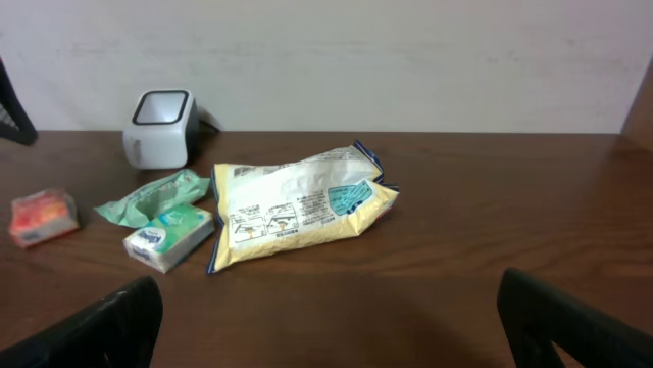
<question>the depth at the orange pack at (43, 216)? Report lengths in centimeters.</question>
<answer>34.6 centimeters</answer>
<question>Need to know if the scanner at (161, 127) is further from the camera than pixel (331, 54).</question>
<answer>No</answer>
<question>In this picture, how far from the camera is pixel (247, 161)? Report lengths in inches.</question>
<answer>20.1 inches</answer>
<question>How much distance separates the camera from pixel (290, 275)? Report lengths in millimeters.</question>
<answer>313 millimeters</answer>
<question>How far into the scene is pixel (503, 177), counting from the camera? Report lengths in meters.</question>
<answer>0.464 meters</answer>
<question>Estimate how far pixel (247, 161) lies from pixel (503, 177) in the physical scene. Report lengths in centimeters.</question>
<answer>37.5 centimeters</answer>
